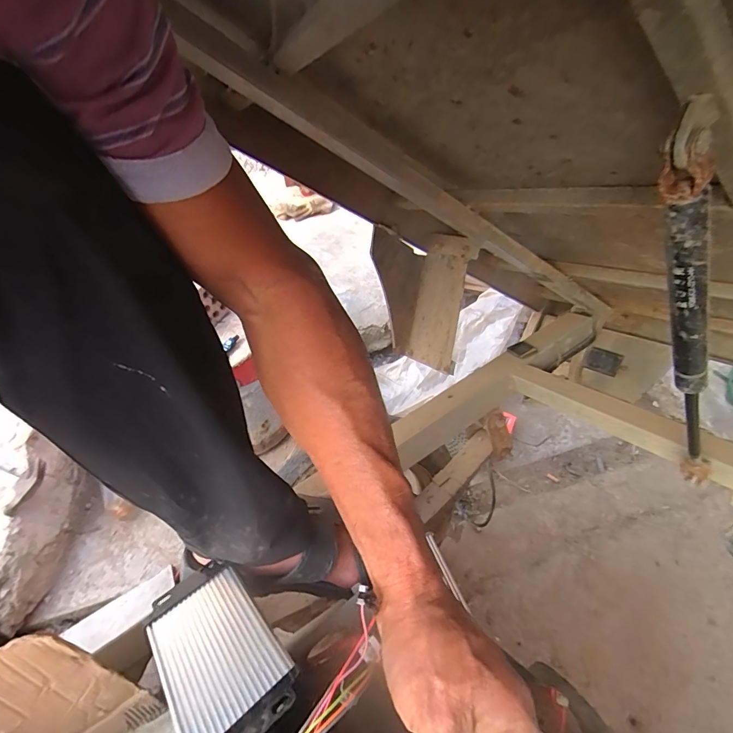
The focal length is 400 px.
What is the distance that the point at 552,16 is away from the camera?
225mm

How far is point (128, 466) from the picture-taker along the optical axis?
282 mm

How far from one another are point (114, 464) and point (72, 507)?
1.022 meters

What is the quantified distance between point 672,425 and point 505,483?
2.155 feet

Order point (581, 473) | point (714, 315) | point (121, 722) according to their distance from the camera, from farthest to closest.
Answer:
point (581, 473) → point (714, 315) → point (121, 722)

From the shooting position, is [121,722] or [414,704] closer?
[414,704]

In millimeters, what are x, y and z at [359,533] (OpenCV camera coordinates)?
(-5, 114, 274)

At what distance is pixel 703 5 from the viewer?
0.174 metres

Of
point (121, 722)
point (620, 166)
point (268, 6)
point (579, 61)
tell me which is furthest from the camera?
point (121, 722)

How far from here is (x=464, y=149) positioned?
40.4 centimetres

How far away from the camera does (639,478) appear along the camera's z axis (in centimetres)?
109.4

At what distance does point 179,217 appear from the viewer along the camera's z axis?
0.233 meters

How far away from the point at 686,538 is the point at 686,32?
1138 millimetres

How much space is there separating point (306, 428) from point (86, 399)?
0.135m

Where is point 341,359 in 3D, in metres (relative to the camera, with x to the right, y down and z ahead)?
(-0.018, -0.005, 0.287)

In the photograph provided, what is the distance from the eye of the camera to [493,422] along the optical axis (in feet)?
2.135

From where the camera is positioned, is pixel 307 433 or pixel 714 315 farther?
pixel 714 315

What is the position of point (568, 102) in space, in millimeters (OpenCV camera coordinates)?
(142, -186, 283)

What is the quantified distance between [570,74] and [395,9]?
11.7 centimetres

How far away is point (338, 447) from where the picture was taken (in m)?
0.282

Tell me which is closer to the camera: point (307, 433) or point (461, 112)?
point (307, 433)

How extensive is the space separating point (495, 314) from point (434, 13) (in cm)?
112.5

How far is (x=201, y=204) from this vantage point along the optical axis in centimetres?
23.1
